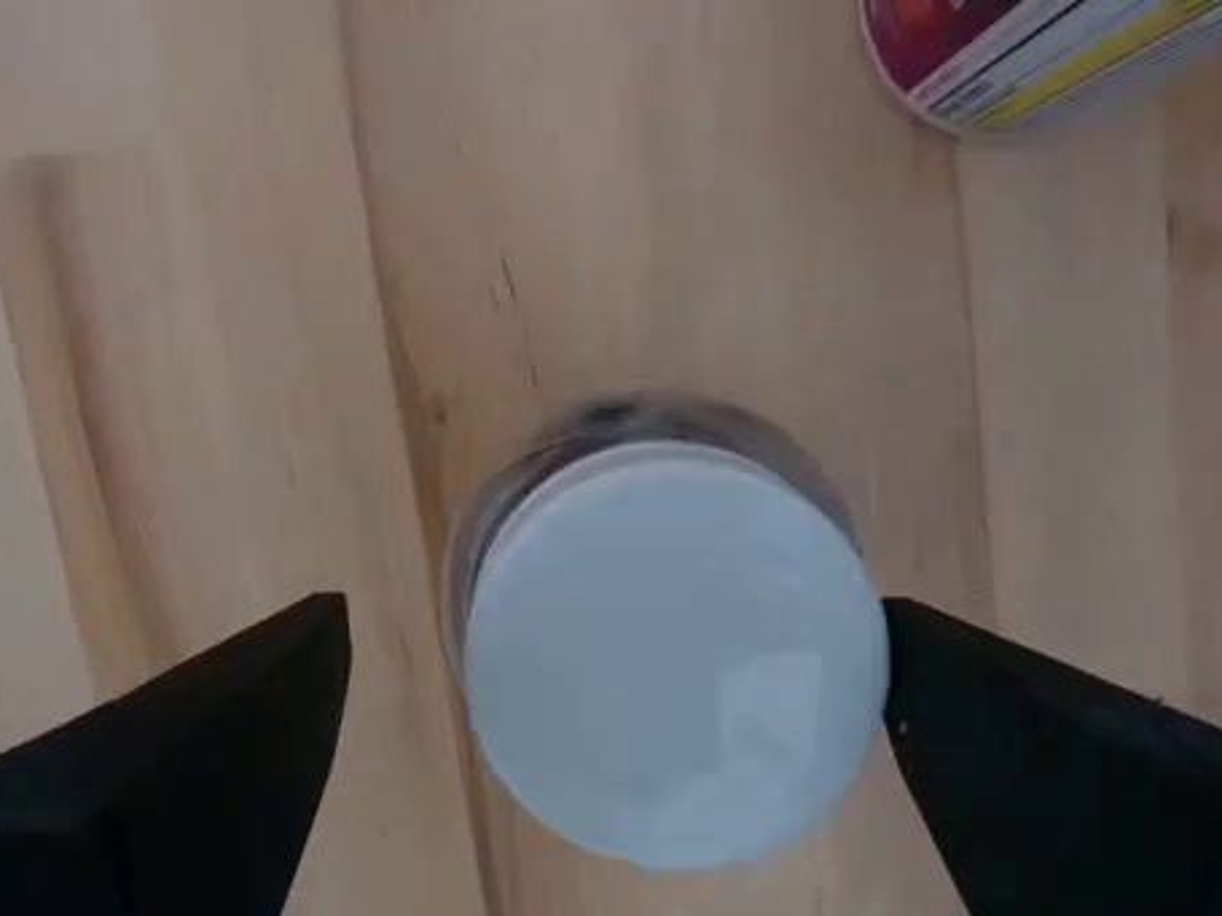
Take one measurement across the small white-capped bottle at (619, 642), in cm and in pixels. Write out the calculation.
True size ≈ 4.8 cm
Endpoints: (463, 685), (867, 576)
Apparent size = √((867 - 463)² + (685 - 576)²) = 418 px
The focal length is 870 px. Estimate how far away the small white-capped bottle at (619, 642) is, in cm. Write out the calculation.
Depth = focal length · true size / apparent size = 870 · 4.8 / 418 = 10.0 cm
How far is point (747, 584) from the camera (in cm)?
9.7
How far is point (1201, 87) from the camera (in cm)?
20.7
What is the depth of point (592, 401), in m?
0.219
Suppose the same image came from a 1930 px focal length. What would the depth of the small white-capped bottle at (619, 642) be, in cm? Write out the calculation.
Depth = focal length · true size / apparent size = 1930 · 4.8 / 418 = 22.2 cm
